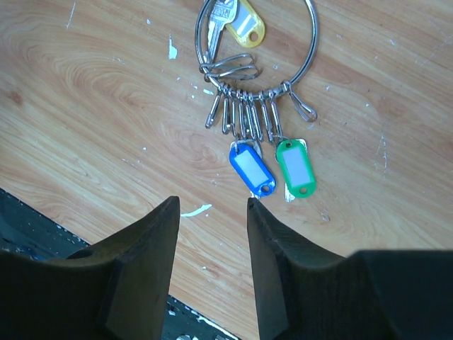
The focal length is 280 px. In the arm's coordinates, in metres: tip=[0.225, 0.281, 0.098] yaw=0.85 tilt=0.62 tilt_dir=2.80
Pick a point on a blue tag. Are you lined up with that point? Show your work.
Blue tag: pixel (252, 168)
Spot straight below the gripper: (241, 164)
Gap right in the picture ≈ 0.008 m
Gap up in the picture ≈ -0.003 m
Picture right, in the arm's axes = (cos(yaw), sin(yaw)) = (cos(0.85), sin(0.85)) = (0.660, 0.751)
Picture up, in the arm's axes = (-sin(yaw), cos(yaw)) = (-0.751, 0.660)
Move = gap right · picture right + gap up · picture up = 0.008 · (0.660, 0.751) + (-0.003) · (-0.751, 0.660) = (0.008, 0.004) m
Target = tip + move = (0.225, 0.281) + (0.008, 0.004) = (0.233, 0.285) m
Length of the move = √(0.008² + 0.004²) = 0.009 m
Lined up (within 0.02 m)? 0.009 < 0.02, so yes
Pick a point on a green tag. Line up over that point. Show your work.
Green tag: pixel (295, 166)
Spot straight below the gripper: (241, 164)
Gap right in the picture ≈ 0.042 m
Gap up in the picture ≈ 0.002 m
Picture right, in the arm's axes = (cos(yaw), sin(yaw)) = (cos(0.85), sin(0.85)) = (0.660, 0.751)
Picture up, in the arm's axes = (-sin(yaw), cos(yaw)) = (-0.751, 0.660)
Move = gap right · picture right + gap up · picture up = 0.042 · (0.660, 0.751) + 0.002 · (-0.751, 0.660) = (0.026, 0.033) m
Target = tip + move = (0.225, 0.281) + (0.026, 0.033) = (0.251, 0.314) m
Length of the move = √(0.026² + 0.033²) = 0.042 m
Lined up before moving (within 0.02 m)? 0.042 ≥ 0.02, so no
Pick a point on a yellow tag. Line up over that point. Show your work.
Yellow tag: pixel (245, 25)
Spot straight below the gripper: (241, 164)
Gap right in the picture ≈ 0.001 m
Gap up in the picture ≈ 0.102 m
Picture right, in the arm's axes = (cos(yaw), sin(yaw)) = (cos(0.85), sin(0.85)) = (0.660, 0.751)
Picture up, in the arm's axes = (-sin(yaw), cos(yaw)) = (-0.751, 0.660)
Move = gap right · picture right + gap up · picture up = 0.001 · (0.660, 0.751) + 0.102 · (-0.751, 0.660) = (-0.076, 0.068) m
Target = tip + move = (0.225, 0.281) + (-0.076, 0.068) = (0.149, 0.349) m
Length of the move = √((-0.076)² + 0.068²) = 0.102 m
Lined up before moving (within 0.02 m)? 0.102 ≥ 0.02, so no
